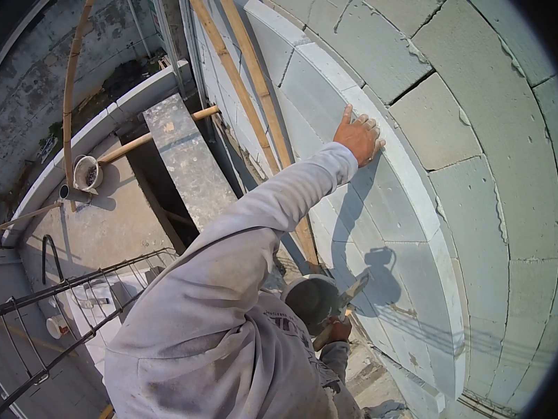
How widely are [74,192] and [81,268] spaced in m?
0.67

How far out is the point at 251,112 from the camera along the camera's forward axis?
0.73m

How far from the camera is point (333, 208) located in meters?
0.85

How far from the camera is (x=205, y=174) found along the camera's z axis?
127.0cm

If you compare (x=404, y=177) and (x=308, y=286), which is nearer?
(x=404, y=177)

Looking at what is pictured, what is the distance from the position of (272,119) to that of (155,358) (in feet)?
2.42

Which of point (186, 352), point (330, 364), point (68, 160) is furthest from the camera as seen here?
point (68, 160)

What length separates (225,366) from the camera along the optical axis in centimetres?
12.6

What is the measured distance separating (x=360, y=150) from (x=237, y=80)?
1.696 ft

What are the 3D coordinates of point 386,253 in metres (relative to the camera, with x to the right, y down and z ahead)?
(0.376, 0.149, 0.670)

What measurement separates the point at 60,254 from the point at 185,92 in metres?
1.82

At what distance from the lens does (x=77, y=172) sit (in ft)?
3.48

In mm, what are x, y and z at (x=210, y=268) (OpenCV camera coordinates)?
(-63, 55, 188)

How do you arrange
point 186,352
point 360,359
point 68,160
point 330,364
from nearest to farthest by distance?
point 186,352 → point 330,364 → point 68,160 → point 360,359

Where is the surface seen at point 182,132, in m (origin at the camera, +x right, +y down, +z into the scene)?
(-0.636, -0.525, 1.275)

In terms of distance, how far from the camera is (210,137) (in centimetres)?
226.1

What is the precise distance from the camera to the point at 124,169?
125.4 cm

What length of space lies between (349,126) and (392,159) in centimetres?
14.7

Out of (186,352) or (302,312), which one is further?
(302,312)

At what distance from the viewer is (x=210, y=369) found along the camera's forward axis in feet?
0.37

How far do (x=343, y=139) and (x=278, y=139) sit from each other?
1.391ft

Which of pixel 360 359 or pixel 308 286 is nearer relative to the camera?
pixel 308 286

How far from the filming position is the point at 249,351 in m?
0.15
